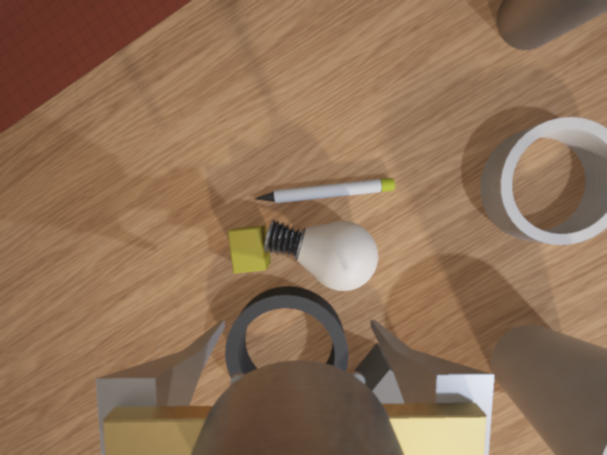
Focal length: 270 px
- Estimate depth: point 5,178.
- 0.229 m
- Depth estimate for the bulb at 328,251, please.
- 0.177 m
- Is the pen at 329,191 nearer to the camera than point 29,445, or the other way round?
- the pen at 329,191
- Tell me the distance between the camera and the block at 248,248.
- 0.199 m
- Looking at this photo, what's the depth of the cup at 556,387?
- 0.164 m
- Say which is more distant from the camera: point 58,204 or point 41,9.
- point 41,9
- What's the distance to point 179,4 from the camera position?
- 1.011 m
